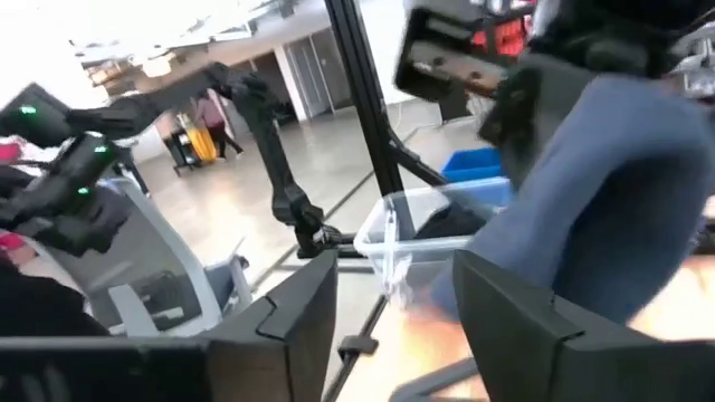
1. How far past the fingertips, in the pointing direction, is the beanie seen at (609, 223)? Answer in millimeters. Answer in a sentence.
I'd say 13 millimeters.
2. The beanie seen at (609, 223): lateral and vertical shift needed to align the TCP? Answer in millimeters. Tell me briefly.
Just 73 millimeters right and 7 millimeters up.
